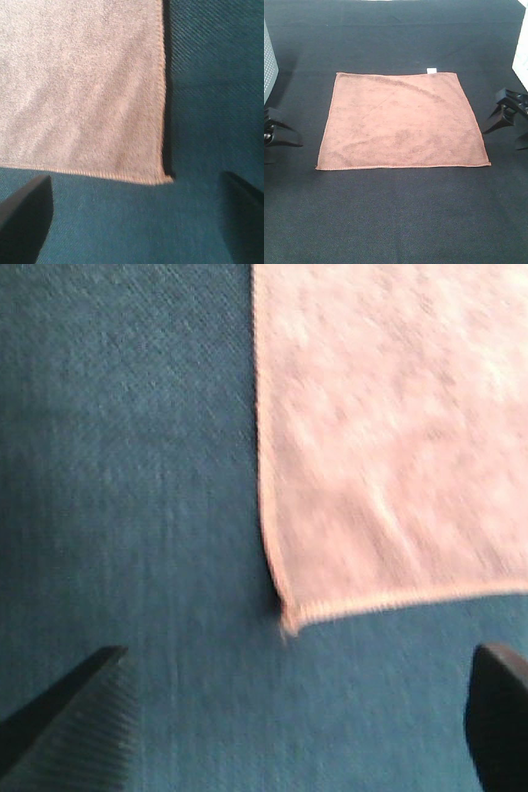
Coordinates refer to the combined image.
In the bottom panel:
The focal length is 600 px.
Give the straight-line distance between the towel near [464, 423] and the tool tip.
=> 0.17m
